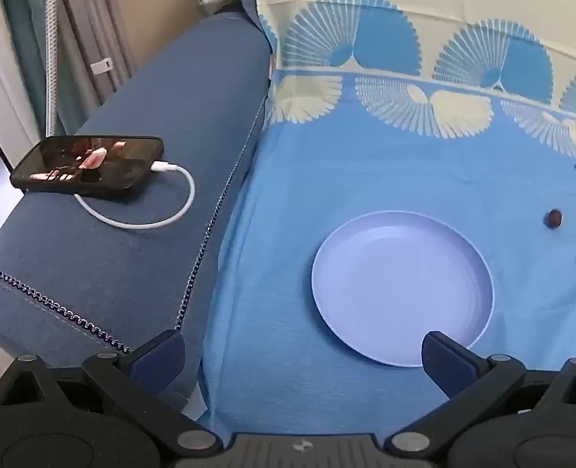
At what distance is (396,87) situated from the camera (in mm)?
645

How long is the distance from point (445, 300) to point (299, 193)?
24.1cm

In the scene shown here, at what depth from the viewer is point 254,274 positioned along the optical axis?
0.41m

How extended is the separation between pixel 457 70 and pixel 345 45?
22.5 centimetres

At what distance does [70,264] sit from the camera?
250 millimetres

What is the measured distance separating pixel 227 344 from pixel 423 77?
60.2 cm

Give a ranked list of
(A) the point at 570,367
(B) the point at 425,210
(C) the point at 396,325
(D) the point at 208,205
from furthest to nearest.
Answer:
(B) the point at 425,210
(D) the point at 208,205
(C) the point at 396,325
(A) the point at 570,367

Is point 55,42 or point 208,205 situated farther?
point 55,42

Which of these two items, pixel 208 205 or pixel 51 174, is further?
pixel 208 205

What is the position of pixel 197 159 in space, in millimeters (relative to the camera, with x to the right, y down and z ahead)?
(-99, -82, 386)

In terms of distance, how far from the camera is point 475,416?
63 millimetres

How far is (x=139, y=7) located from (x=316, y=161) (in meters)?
0.75

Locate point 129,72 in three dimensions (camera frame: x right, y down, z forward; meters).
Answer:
(-0.466, -0.471, 0.920)

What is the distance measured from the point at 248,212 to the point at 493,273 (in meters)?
0.32

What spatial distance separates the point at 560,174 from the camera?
1.598 ft

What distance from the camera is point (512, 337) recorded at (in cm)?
32.4

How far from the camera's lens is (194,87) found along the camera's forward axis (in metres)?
0.45

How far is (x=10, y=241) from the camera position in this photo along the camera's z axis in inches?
9.93

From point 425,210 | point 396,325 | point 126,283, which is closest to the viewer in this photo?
point 126,283

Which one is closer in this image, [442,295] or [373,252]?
[442,295]

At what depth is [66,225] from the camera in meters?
0.27

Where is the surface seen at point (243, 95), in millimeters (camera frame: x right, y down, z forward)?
(-67, -207, 517)

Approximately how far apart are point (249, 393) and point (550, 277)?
380mm
